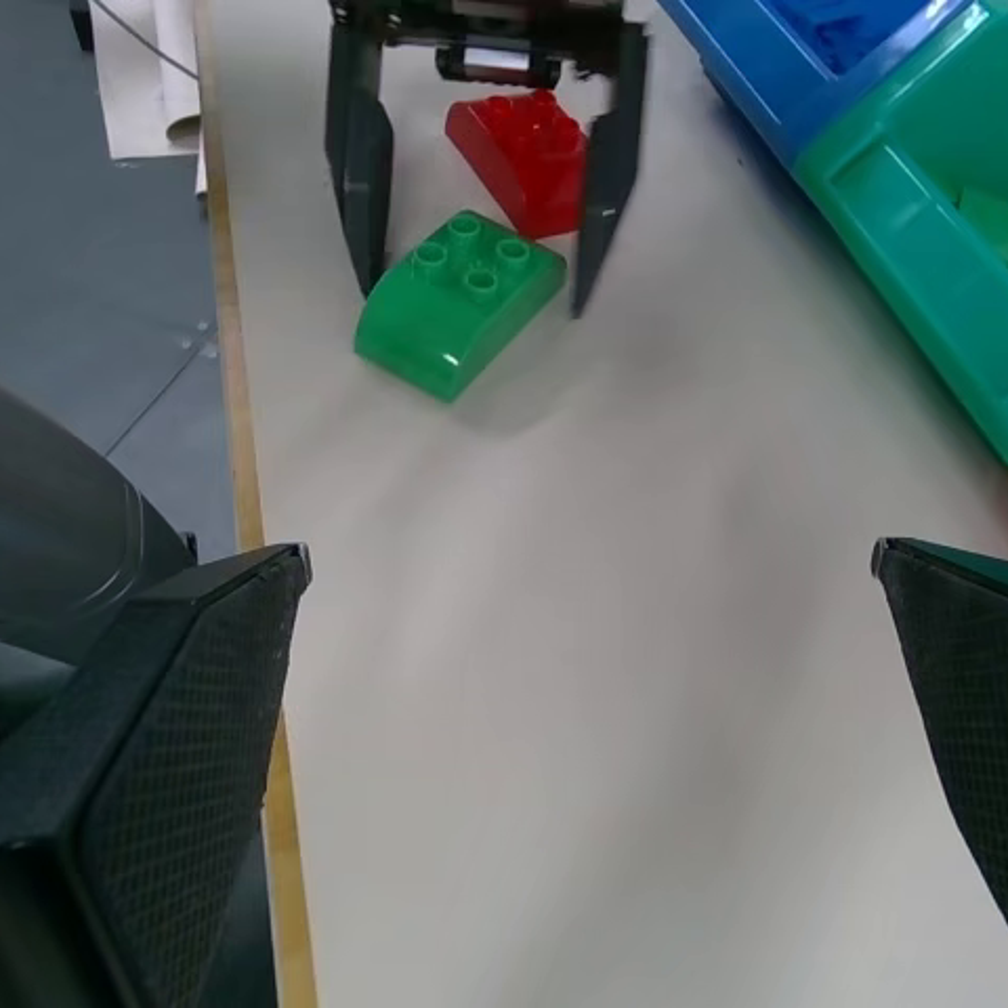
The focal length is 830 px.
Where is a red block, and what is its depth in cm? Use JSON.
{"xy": [523, 148], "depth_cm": 25.2}
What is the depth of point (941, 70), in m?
0.23
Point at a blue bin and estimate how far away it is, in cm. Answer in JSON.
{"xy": [790, 61], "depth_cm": 25.8}
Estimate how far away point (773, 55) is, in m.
0.26
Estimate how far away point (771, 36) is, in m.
0.26
